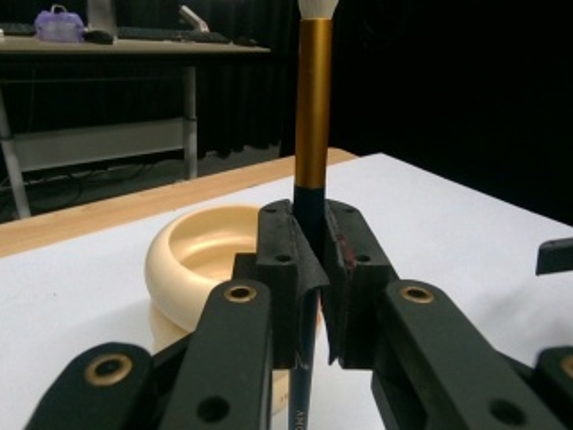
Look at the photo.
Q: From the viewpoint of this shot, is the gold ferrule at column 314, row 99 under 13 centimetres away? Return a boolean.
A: True
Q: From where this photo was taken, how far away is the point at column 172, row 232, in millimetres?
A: 213 millimetres.
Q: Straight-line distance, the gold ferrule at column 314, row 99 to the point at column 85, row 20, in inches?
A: 68.3 inches.
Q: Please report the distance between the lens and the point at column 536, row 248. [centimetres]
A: 44.5 centimetres.
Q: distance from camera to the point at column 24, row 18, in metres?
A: 1.423 metres.
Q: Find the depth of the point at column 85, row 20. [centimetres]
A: 145.5 centimetres.
